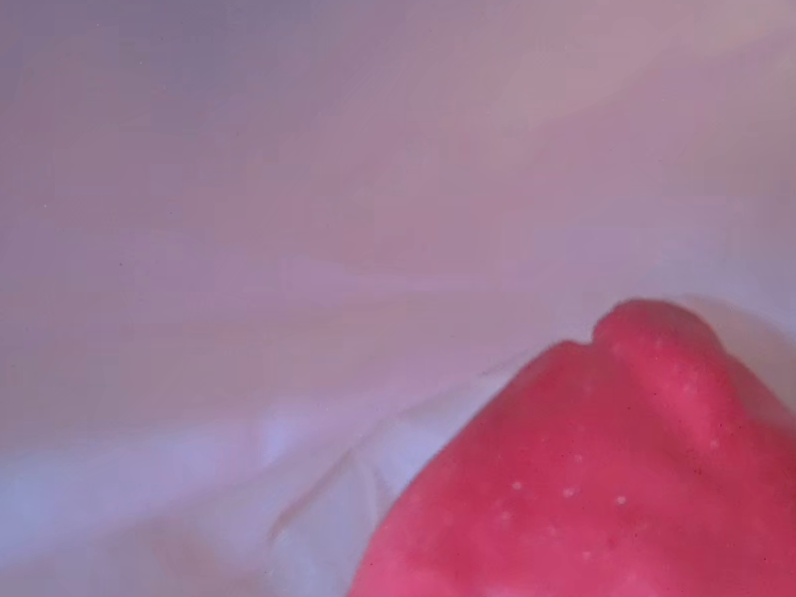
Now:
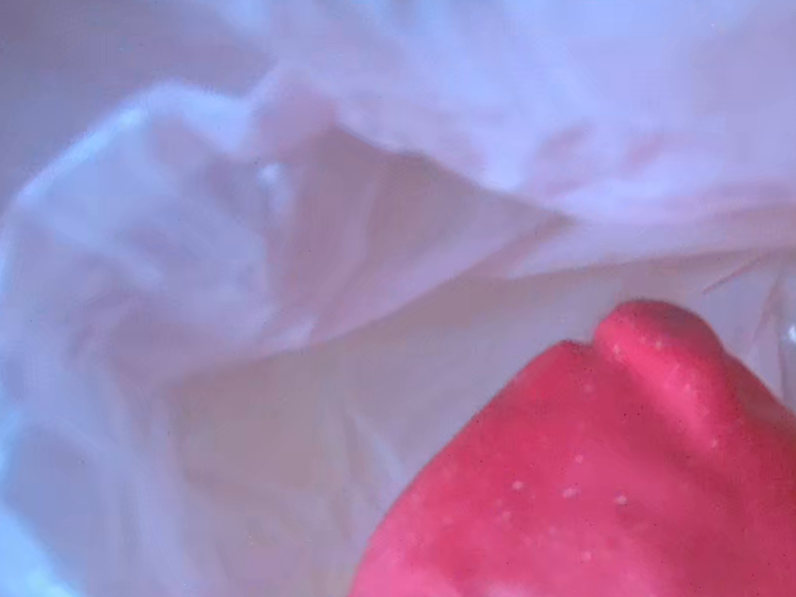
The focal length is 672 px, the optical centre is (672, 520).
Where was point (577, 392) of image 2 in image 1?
moved
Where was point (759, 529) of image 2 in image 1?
moved
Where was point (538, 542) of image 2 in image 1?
moved
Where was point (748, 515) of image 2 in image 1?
moved
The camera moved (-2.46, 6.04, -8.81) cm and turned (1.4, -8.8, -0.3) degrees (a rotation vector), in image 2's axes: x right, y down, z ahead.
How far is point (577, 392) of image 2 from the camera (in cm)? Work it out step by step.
Same point in image 1: it moved, so can't triangulate
Depth by eye ≈ 7.5 cm
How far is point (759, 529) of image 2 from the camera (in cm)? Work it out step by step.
Same point in image 1: it moved, so can't triangulate
Depth by eye ≈ 6.8 cm
